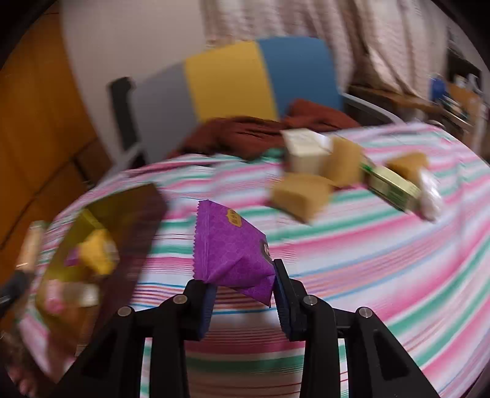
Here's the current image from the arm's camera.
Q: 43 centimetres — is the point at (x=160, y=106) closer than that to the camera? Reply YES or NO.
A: NO
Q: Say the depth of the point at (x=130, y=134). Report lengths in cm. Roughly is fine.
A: 94 centimetres
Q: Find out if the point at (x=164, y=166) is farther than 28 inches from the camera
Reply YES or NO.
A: NO
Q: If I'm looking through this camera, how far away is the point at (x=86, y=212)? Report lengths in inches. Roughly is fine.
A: 13 inches
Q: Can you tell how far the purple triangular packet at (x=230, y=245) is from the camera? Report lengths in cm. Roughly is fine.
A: 9 centimetres
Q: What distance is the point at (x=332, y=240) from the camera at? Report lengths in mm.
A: 188 millimetres
